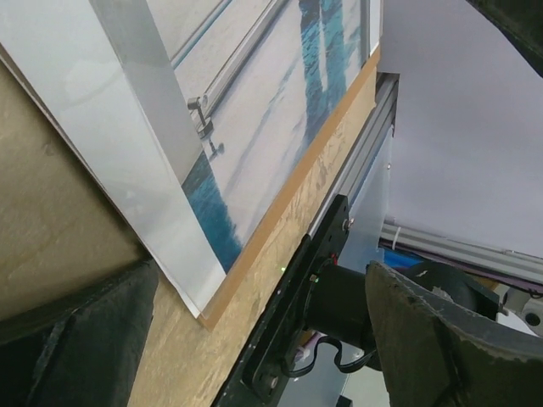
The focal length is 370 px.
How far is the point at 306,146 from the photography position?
0.857 ft

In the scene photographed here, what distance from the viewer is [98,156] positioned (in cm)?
11.5

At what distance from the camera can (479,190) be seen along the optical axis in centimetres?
52.4

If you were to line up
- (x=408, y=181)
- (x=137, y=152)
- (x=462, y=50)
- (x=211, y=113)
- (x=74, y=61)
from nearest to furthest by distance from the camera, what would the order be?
(x=74, y=61), (x=137, y=152), (x=211, y=113), (x=462, y=50), (x=408, y=181)

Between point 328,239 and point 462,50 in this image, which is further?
point 462,50

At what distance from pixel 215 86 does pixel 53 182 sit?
77 mm

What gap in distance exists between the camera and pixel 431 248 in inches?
24.81

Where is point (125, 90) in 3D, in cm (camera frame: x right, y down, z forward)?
(-4.6, -3.6, 11.7)

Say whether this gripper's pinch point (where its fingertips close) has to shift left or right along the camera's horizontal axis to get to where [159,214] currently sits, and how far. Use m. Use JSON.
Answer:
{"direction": "left", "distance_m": 0.040}

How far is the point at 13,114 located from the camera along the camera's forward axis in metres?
0.094

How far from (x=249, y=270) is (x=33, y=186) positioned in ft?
0.487

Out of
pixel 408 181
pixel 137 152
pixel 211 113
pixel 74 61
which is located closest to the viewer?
pixel 74 61

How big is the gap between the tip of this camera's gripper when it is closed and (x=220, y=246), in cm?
4.6

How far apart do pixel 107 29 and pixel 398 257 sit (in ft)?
2.179

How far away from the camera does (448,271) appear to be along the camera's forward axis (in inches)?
11.29

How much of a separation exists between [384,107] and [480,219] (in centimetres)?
25.6

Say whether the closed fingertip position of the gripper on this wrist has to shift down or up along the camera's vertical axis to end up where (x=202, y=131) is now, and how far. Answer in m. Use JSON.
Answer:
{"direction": "up", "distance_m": 0.056}

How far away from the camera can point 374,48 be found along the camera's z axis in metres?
0.350

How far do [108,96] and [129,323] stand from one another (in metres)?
0.072

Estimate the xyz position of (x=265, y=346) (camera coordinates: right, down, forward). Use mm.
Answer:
(-5, 110, 279)

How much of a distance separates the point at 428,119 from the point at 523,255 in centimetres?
29.1

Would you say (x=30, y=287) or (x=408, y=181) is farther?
(x=408, y=181)

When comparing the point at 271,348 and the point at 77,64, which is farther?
the point at 271,348

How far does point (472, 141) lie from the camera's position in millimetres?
475

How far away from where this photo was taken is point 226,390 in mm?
249

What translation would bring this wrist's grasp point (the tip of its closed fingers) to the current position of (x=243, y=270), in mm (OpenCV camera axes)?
(-13, 14, 70)

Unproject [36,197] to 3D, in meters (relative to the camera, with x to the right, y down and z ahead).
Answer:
(-0.066, -0.002, 0.104)
